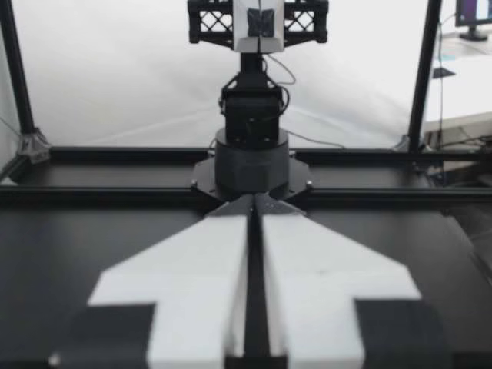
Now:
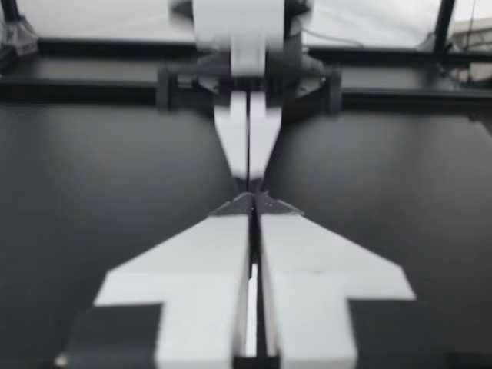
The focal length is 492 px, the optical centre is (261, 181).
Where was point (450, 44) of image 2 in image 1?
[423, 145]
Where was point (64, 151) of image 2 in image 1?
[75, 255]
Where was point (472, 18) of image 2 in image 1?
[441, 118]
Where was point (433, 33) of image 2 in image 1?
[407, 135]
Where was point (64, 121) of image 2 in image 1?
[75, 225]
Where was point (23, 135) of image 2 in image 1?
[37, 240]
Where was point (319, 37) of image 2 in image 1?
[304, 140]
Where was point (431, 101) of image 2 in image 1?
[408, 198]
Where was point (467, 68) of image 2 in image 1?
[441, 167]
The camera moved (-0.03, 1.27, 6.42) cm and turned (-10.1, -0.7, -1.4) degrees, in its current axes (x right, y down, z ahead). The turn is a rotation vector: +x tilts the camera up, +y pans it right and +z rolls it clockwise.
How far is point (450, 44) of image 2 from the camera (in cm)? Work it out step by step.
Match in image 1: (423, 145)
Lens distortion: small
With the camera's turn undone = (423, 145) rotated by (10.1, 0.7, 1.4) degrees = (436, 60)
Disparity in y = 60 - 44 = 16 px
Pixels from centre = 60 - 181 = -121 px
Depth = (focal length · move down - pixels from centre · move ahead) / disparity = (492 · 1.27 - (-121) · 6.42) / 16 = (624.84 - (-776.82)) / 16 = 1401.66 / 16 = 87.6 cm
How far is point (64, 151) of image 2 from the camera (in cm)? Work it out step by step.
Match in image 1: (75, 255)
Lens distortion: small
With the camera's turn undone = (75, 255) rotated by (10.1, 0.7, 1.4) degrees = (83, 163)
Disparity in x = 83 - 64 = 19 px
Pixels from centre = 83 - 261 = -178 px
Depth = (focal length · move right - pixels from centre · move ahead) / disparity = (492 · (-0.03) - (-178) · 6.42) / 19 = (-14.76 - (-1142.76)) / 19 = 1128 / 19 = 59.4 cm
